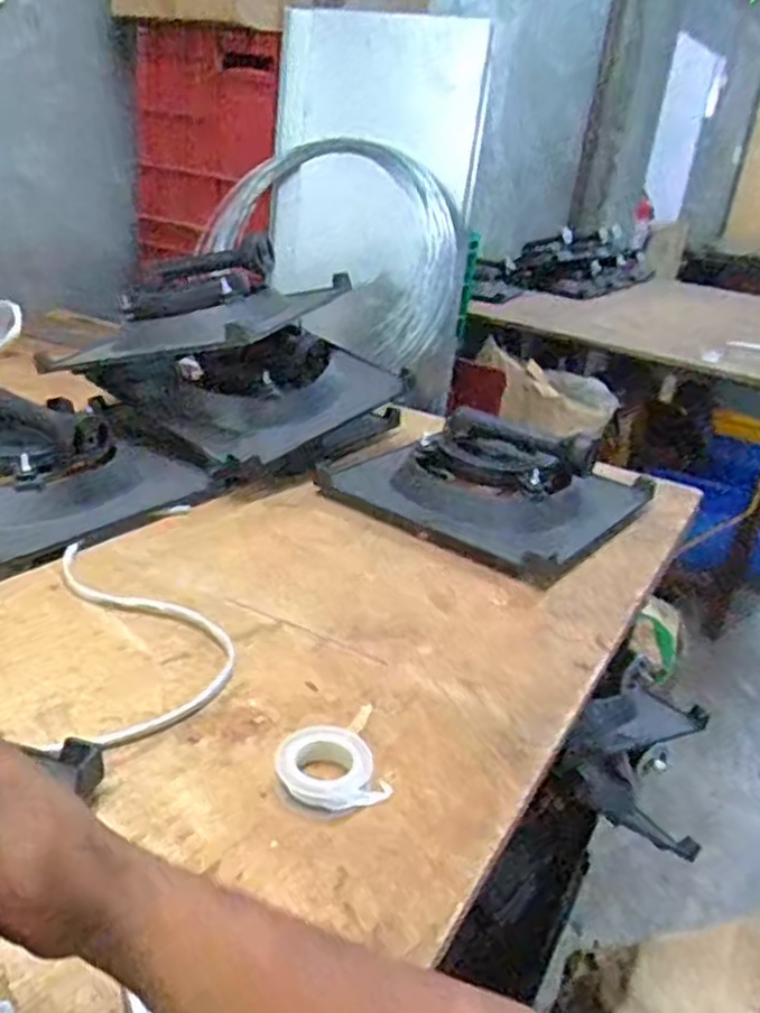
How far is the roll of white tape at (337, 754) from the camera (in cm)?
52.0
